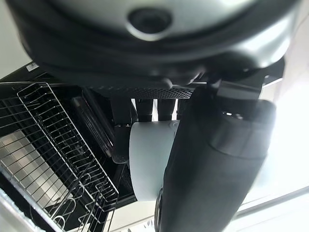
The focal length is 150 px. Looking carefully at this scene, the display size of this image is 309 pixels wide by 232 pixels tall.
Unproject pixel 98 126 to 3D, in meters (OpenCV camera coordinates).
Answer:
(-0.233, 0.015, 0.537)

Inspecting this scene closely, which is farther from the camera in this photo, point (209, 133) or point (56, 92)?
point (56, 92)

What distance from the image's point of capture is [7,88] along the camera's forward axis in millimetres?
437

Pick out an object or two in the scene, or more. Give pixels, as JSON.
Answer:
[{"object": "mug", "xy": [147, 162]}, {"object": "rack", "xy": [53, 144]}]

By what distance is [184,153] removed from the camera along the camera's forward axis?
7.5 cm

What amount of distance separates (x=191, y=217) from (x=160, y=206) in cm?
2.7

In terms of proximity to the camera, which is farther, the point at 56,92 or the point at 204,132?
the point at 56,92

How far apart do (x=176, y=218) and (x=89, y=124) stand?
0.527 meters

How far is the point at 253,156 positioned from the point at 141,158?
0.082 metres

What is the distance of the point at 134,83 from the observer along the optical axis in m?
0.063

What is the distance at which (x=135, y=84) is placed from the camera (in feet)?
0.211

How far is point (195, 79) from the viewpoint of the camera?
66 millimetres

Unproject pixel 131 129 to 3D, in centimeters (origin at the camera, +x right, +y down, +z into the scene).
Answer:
(-3.1, 0.8, 15.0)

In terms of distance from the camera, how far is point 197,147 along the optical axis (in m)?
0.067

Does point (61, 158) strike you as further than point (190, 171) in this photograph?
Yes

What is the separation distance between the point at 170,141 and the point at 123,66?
0.083 m

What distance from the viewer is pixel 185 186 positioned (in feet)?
0.250

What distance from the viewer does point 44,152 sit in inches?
20.85
